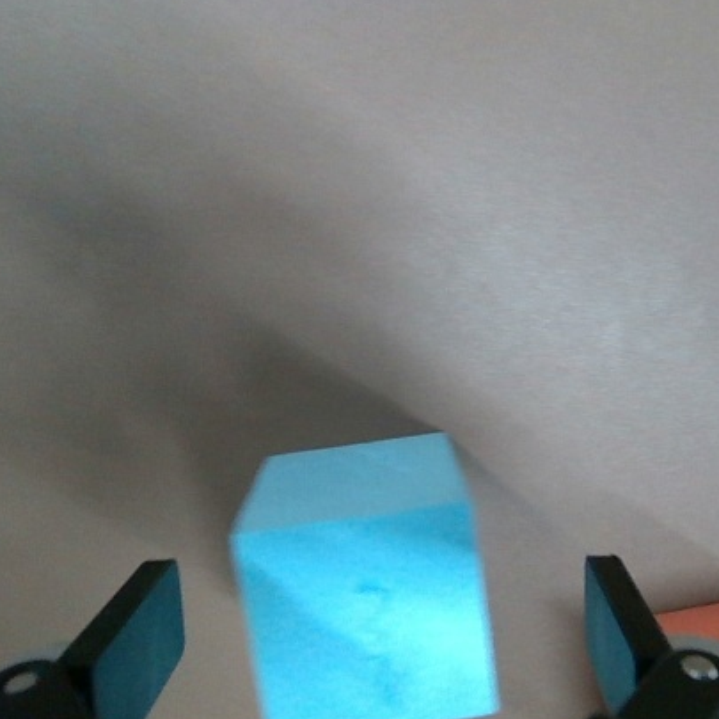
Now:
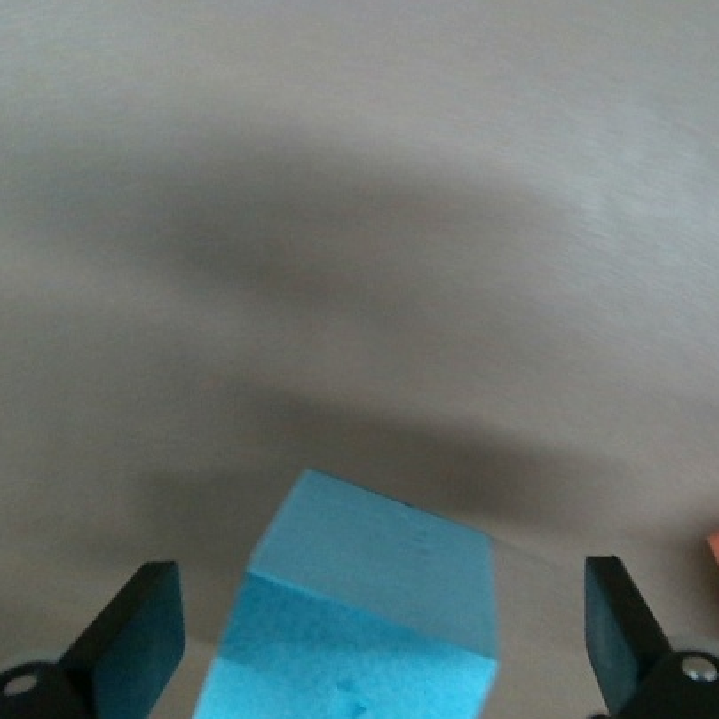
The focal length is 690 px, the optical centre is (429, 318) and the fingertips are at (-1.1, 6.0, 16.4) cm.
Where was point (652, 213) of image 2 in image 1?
[657, 354]
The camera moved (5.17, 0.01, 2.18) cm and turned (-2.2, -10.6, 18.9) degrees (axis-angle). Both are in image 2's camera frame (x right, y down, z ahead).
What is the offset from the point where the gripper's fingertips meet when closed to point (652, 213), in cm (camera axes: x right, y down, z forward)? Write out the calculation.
Match in image 1: (657, 354)
Lens distortion: small
With the camera's turn undone = (657, 354) rotated by (2.2, 10.6, -18.9) degrees = (802, 225)
Disparity in x = 802 − 652 = 150 px
Pixels from centre = 802 − 429 = 373 px
Depth = (focal length × move right − pixels from centre × move ahead) / disparity = (690 × 5.17 − 373 × 2.18) / 150 = (3567.3 − 813.14) / 150 = 2754.16 / 150 = 18.4 cm
Right of the camera = (x − centre x) × depth / focal length = (652 − 429) × 18.4 / 690 = 5.9 cm
Down from the camera = (y − centre y) × depth / focal length = (213 − 318) × 18.4 / 690 = -2.8 cm
From the fingertips = (right, down, depth) − fingertips = (5.9, -2.8, 18.4) − (-1.1, 6.0, 16.4) = (7.0, -8.8, 2.0) cm
Would closing now pinch that exact spot? no
